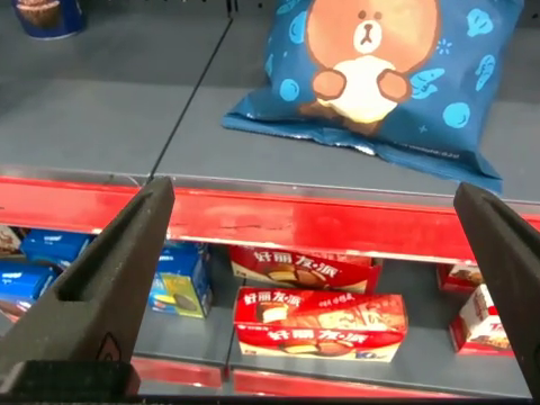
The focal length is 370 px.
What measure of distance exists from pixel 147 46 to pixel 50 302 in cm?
40.3

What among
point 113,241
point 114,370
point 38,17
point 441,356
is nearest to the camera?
point 114,370

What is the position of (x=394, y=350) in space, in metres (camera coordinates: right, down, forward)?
(0.189, 0.225, 0.545)

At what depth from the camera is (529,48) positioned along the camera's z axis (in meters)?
0.396

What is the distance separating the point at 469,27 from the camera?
24.7cm

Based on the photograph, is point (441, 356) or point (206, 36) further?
point (441, 356)

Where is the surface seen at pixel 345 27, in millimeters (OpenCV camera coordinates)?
(53, -123, 253)

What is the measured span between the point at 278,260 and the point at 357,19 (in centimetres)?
42.6

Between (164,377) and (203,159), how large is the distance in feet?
1.602

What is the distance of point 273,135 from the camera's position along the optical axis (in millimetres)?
301

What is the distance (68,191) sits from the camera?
0.278 metres

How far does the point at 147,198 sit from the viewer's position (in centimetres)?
10.8

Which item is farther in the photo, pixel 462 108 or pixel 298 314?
pixel 298 314

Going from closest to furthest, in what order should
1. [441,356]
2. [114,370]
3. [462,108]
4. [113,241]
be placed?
[114,370] < [113,241] < [462,108] < [441,356]

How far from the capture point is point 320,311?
0.522 m

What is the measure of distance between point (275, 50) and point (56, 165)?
18.6cm

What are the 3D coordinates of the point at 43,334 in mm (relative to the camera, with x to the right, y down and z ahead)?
(-42, 24, 69)

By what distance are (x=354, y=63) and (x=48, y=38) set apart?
37.7 centimetres

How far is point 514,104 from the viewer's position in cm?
32.7

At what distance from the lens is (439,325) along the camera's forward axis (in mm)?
599

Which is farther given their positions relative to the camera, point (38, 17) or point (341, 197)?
point (38, 17)

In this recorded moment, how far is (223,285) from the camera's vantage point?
65.8 cm

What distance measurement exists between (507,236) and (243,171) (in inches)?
7.96
